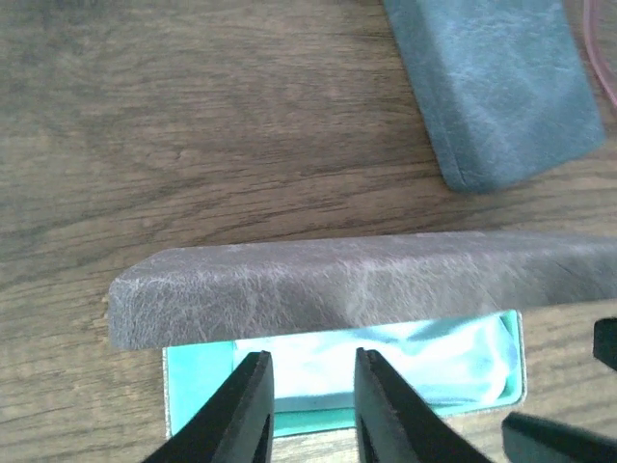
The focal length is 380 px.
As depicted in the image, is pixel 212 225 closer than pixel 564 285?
No

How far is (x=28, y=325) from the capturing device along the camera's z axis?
0.515 feet

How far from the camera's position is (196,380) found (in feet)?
0.523

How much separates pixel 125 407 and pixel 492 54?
22.0 cm

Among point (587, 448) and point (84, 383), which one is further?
point (84, 383)

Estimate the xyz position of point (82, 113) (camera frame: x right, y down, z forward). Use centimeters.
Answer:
(-10.1, -5.3, 16.4)

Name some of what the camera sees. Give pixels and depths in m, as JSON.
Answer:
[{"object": "pale cloth", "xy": [443, 362], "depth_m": 0.176}, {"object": "closed blue-grey case", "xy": [492, 87], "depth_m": 0.161}, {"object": "open case", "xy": [318, 284], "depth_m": 0.094}]

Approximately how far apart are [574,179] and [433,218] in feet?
0.287

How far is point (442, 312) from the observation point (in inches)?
3.94

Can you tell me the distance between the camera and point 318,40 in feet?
0.602

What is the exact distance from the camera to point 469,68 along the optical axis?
0.524ft

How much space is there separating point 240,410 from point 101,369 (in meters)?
0.128

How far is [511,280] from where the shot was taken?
10.3 cm

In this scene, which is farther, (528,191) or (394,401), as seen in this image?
(528,191)

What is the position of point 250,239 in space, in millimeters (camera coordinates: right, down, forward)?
(-29, 2, 174)

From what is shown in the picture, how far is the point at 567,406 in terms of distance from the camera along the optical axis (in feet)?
0.657

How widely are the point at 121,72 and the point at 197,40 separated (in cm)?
3.7

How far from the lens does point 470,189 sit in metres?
0.174
